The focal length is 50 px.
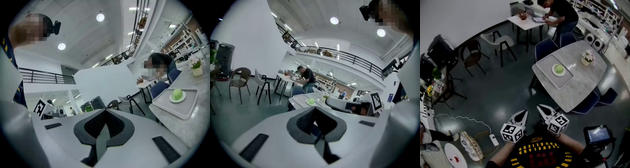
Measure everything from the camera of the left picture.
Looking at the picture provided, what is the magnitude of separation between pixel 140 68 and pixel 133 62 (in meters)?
0.975

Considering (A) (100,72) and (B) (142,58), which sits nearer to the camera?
(A) (100,72)

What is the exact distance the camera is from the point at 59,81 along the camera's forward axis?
8.867ft

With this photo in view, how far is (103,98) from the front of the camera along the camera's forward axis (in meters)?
3.165

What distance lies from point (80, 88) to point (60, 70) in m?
2.311

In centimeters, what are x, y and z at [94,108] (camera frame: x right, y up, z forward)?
(-60.2, -131.8, 260.0)

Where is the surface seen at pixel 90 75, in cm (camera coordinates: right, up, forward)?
(-99.4, 69.4, 340.2)

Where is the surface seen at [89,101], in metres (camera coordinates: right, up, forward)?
(-1.085, -1.124, 3.186)

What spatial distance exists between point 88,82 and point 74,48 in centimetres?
381.8

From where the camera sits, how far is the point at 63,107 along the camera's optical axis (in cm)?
560.6

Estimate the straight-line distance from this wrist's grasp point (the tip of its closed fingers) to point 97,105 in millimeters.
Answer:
2740

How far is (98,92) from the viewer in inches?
128.10

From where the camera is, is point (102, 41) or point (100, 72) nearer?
point (100, 72)

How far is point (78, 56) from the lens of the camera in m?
4.816

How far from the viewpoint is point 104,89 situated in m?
3.175

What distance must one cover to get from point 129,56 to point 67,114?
36.113 ft

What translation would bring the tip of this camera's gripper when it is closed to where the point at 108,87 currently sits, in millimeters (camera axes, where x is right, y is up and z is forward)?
(202, -79, 3020)

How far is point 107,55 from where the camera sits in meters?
6.786

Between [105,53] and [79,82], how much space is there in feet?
17.744

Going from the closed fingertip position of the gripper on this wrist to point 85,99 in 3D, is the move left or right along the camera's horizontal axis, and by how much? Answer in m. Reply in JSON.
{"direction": "left", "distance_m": 1.501}

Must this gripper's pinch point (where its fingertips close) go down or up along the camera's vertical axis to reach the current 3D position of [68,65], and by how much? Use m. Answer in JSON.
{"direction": "up", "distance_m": 1.955}

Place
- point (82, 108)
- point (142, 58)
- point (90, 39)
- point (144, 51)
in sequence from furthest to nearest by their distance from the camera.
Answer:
point (142, 58) > point (90, 39) > point (144, 51) > point (82, 108)

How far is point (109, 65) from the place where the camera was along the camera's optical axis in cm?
315.6

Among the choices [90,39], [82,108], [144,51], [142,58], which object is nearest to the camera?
[82,108]

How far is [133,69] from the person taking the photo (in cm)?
487.8

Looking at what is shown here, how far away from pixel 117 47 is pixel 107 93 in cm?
650.5

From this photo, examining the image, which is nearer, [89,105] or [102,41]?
[89,105]
